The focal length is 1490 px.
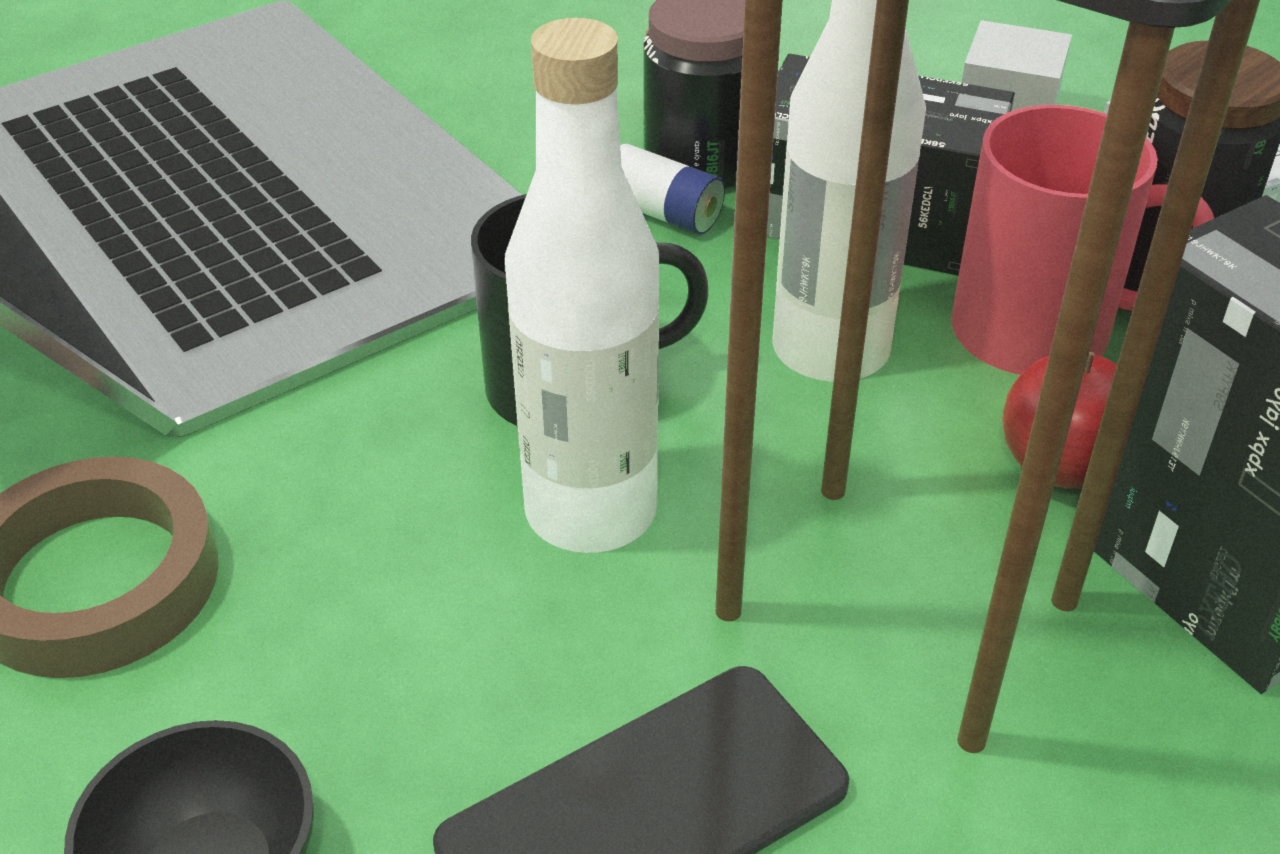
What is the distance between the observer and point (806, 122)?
2.137 ft

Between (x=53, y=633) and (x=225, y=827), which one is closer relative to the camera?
(x=225, y=827)

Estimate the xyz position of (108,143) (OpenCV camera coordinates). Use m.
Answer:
(-0.311, -0.166, 0.873)

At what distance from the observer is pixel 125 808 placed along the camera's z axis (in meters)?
0.540

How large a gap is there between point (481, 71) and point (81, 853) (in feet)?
1.927

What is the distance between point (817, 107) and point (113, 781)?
0.391m

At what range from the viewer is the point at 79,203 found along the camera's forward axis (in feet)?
2.716

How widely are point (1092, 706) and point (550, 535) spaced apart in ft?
0.773

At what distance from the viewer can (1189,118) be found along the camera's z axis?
1.548 ft

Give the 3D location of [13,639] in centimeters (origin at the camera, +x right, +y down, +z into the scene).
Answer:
(-24.8, 8.4, 59.0)

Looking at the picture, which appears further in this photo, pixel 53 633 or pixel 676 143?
pixel 676 143

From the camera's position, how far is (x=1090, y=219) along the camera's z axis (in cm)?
41.0

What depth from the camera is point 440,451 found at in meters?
0.700

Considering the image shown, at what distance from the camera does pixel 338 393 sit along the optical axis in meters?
0.731

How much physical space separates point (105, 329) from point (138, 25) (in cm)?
34.7

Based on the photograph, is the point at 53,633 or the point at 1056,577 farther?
the point at 1056,577

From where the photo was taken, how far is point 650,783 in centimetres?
55.7

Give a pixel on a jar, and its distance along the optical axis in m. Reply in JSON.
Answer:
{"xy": [694, 83], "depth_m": 0.805}
